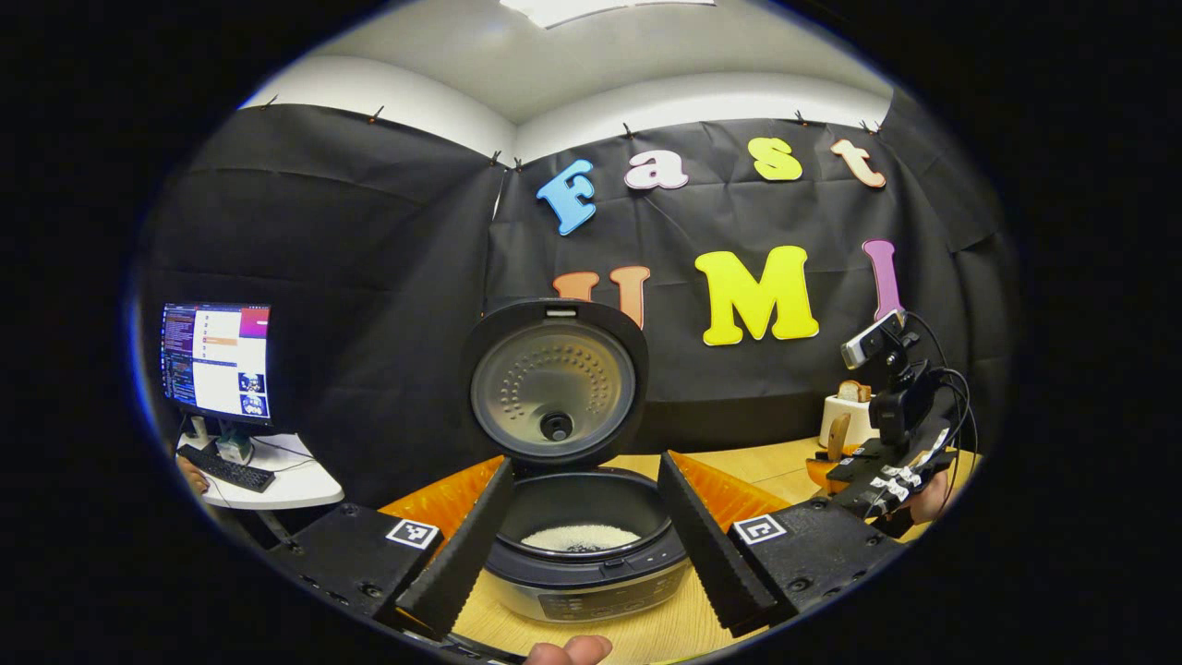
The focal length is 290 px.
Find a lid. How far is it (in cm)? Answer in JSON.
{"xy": [556, 349], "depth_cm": 31.1}
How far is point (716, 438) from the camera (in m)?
0.711
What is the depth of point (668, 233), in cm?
79.7
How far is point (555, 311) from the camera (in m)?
0.285
